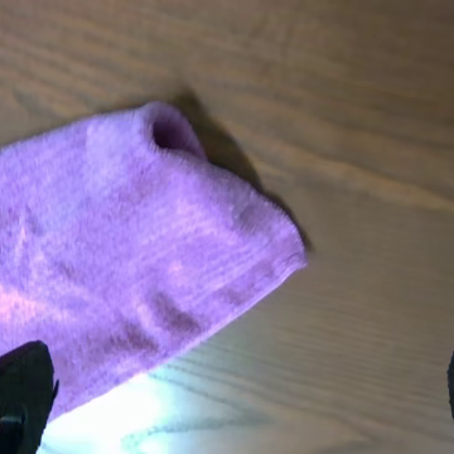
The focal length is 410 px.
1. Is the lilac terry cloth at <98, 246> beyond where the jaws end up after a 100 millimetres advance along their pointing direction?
yes
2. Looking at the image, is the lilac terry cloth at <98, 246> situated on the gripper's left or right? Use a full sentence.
Relative to the end effector, the lilac terry cloth at <98, 246> falls on the left.
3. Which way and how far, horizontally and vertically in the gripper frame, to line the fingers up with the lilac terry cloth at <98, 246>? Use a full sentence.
The alignment correction needed for the lilac terry cloth at <98, 246> in the gripper frame is 95 millimetres to the left and 51 millimetres down.
